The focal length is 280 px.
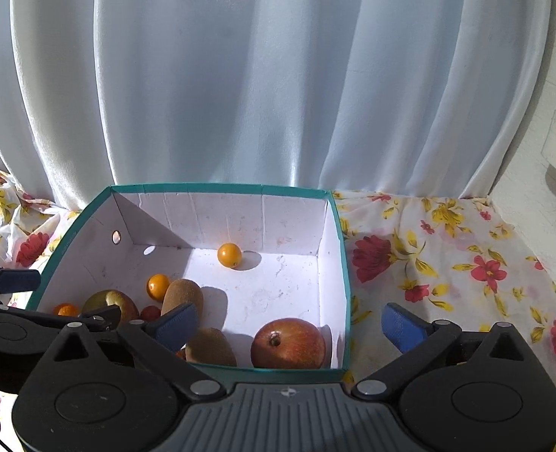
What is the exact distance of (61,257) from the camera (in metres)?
0.239

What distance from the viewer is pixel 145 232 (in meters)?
0.372

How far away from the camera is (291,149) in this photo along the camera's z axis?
0.420 metres

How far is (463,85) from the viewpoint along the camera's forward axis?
1.071 ft

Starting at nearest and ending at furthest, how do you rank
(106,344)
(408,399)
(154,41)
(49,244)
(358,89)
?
(408,399), (106,344), (154,41), (358,89), (49,244)

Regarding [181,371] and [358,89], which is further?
[358,89]

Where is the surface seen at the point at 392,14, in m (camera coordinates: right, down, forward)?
(0.145, -0.279, 0.270)

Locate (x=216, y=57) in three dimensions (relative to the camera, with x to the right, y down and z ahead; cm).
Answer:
(-8.2, -22.1, 31.6)

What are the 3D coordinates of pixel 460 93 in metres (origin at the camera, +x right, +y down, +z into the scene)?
(0.279, -0.210, 0.336)

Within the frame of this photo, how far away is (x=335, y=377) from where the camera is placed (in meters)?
0.165

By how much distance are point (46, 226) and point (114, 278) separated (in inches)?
9.24

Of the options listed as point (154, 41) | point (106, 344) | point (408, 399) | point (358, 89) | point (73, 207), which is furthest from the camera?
point (73, 207)

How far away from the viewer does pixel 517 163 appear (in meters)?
0.403

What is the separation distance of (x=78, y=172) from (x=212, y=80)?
276 millimetres

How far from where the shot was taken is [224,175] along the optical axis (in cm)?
44.9

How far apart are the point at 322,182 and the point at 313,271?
0.175 m

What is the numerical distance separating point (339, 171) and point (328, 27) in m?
0.234

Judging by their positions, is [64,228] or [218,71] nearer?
[218,71]

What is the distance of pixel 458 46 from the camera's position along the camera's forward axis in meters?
0.282

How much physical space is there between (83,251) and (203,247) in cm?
16.6

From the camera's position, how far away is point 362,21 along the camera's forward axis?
28.4 centimetres

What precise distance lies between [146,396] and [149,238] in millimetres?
367
